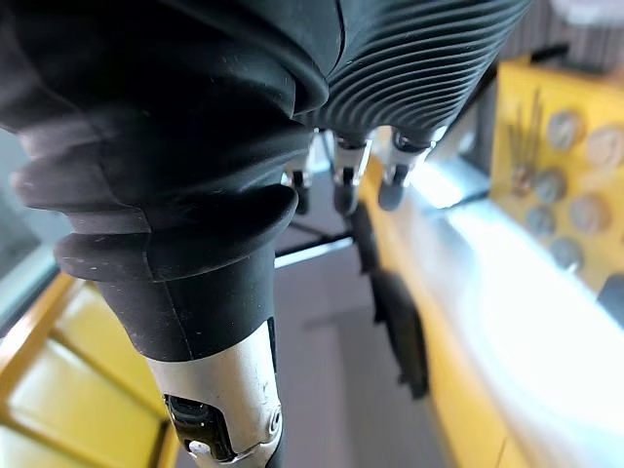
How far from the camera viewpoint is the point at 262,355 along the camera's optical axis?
0.091 metres

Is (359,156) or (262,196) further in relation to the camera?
(359,156)

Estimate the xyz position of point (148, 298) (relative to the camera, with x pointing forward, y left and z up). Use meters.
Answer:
(0.070, 0.037, -0.013)

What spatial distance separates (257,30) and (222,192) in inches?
1.13

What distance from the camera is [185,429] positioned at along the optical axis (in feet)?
0.292

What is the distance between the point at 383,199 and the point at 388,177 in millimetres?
19

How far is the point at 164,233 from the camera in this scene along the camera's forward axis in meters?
0.060

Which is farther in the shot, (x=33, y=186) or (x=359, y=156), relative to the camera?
(x=359, y=156)

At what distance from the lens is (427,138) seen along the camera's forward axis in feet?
0.448

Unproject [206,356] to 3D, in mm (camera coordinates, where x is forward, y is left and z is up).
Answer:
(80, 26, -30)

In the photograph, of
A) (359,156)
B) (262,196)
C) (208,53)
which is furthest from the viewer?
(359,156)

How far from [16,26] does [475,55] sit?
0.104 m

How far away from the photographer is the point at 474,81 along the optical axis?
0.329 ft

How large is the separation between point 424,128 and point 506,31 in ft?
0.149

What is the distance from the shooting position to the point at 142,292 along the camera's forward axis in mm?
69

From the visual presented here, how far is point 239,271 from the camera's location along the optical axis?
7.3 cm

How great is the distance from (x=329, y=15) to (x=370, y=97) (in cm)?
4.5

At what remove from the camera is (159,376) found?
0.270ft

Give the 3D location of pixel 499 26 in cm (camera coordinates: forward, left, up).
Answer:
(7.7, -5.2, 5.8)

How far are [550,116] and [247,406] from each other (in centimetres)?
88.8

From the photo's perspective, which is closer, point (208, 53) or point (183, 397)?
point (208, 53)

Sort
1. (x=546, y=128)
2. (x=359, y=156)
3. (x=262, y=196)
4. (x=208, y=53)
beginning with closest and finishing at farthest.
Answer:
(x=208, y=53), (x=262, y=196), (x=359, y=156), (x=546, y=128)

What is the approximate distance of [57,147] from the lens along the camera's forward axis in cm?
5.2
